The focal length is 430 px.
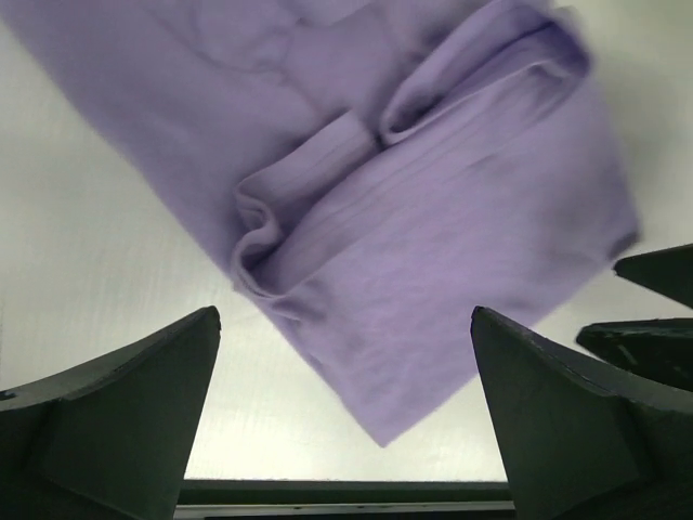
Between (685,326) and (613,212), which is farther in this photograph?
(613,212)

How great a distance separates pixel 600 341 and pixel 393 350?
0.121 metres

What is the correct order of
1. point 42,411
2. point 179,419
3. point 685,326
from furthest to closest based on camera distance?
point 685,326 > point 179,419 > point 42,411

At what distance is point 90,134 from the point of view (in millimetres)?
202

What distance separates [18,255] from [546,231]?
31.2 centimetres

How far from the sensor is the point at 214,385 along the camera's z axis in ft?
0.851

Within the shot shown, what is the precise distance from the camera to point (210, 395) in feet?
0.856

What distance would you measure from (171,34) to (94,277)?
5.01 inches

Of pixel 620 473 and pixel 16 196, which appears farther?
pixel 16 196

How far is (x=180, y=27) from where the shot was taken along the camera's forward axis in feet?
0.653

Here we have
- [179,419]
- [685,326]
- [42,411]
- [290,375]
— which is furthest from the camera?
[290,375]

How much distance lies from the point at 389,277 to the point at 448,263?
0.042 m

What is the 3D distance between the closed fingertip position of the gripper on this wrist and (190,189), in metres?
0.123

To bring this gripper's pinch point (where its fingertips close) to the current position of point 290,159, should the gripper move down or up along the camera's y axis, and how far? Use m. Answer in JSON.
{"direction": "up", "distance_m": 0.077}

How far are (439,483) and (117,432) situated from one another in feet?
1.032

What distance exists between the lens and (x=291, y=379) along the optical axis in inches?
10.74

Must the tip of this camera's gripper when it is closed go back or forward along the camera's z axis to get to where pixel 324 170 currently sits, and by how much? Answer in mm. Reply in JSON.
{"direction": "forward", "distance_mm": 85}

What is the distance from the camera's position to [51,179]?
20.3 centimetres

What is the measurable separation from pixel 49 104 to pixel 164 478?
0.180m

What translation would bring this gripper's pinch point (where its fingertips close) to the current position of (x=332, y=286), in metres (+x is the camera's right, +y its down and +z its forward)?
(-0.004, -0.008, 0.112)

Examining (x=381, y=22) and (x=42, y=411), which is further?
(x=381, y=22)

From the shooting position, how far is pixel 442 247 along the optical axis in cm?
27.5

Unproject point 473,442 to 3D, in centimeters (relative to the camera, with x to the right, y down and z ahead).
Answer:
(10.4, 13.5, 33.5)

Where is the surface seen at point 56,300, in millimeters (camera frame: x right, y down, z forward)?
(-147, 15, 219)

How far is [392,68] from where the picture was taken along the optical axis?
9.14 inches

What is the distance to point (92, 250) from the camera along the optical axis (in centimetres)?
21.7

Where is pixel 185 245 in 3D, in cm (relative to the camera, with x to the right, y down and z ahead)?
(-8.5, -1.4, 23.0)
